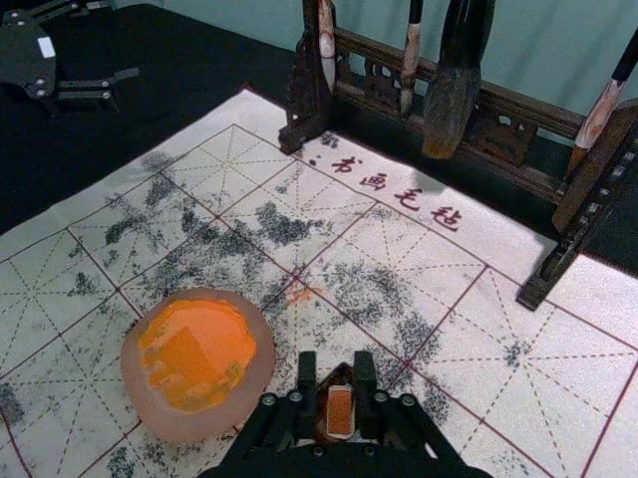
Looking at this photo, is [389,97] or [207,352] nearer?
[207,352]

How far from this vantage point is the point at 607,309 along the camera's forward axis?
251mm

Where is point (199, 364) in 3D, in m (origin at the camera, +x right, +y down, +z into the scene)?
(-0.072, 0.077, 0.240)

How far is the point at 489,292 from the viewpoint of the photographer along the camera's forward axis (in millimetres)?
268

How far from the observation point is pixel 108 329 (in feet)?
0.92

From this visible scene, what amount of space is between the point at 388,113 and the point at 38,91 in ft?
0.84

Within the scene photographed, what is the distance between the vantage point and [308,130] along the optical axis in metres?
0.38

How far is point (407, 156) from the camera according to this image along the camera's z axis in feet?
1.19

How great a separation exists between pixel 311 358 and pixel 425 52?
36.0 cm

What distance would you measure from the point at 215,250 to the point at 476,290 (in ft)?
0.65

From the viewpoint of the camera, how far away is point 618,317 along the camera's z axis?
247 mm

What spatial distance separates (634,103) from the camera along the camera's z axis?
191mm

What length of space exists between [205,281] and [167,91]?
305mm

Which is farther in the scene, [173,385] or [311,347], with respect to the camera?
[311,347]

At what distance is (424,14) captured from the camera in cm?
37.5

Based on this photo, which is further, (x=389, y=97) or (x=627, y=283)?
(x=389, y=97)

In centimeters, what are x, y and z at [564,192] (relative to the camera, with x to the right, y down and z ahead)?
(15.4, -2.9, 24.2)
